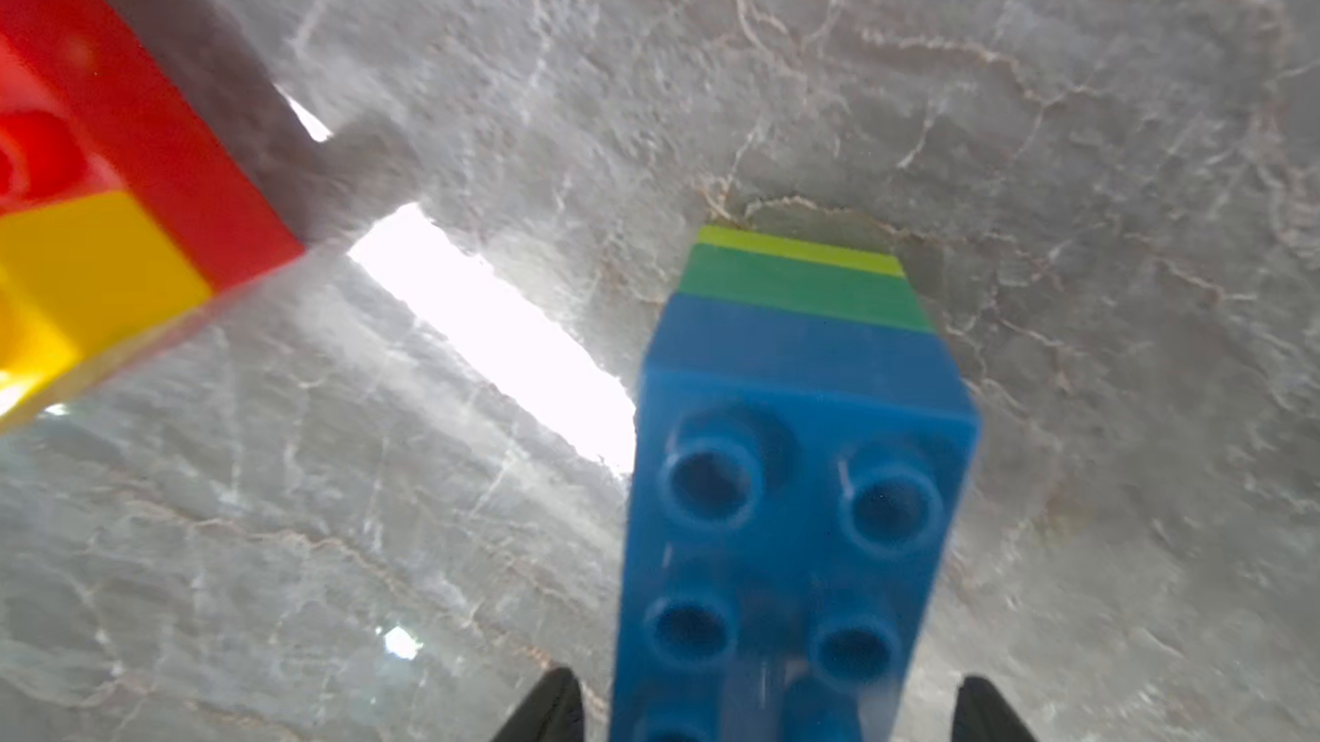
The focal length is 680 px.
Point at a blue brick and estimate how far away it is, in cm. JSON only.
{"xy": [807, 421], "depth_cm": 6.3}
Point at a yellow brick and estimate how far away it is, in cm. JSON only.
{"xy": [25, 300], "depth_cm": 7.1}
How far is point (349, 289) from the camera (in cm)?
10.8
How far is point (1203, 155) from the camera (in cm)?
10.1
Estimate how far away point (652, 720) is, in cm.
7.1
